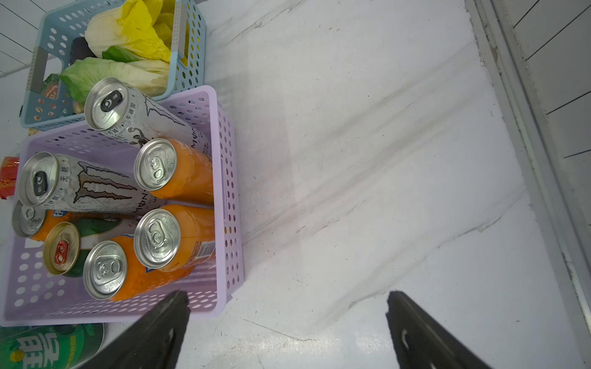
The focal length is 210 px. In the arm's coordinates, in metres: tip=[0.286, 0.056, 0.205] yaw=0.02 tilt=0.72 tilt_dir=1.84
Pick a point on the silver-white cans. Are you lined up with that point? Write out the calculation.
Silver-white cans: at (95, 188)
Going straight down, the gripper lands at: (319, 260)
Offset right in the picture ≈ -0.242 m
Offset up in the picture ≈ 0.075 m
Picture right, in the arm's axes = (cos(yaw), sin(yaw)) = (cos(0.02), sin(0.02)) = (1.000, 0.020)
Picture up, in the arm's axes = (-sin(yaw), cos(yaw)) = (-0.020, 1.000)
Move = offset right × picture right + offset up × picture up = -0.242 × (1.000, 0.020) + 0.075 × (-0.020, 1.000) = (-0.243, 0.070) m
New position = tip + move = (0.286, 0.056) + (-0.243, 0.070) = (0.043, 0.126) m
Length of the move = √((-0.243)² + 0.070²) = 0.253 m
Lined up (within 0.02 m)? 0.253 ≥ 0.02, so no
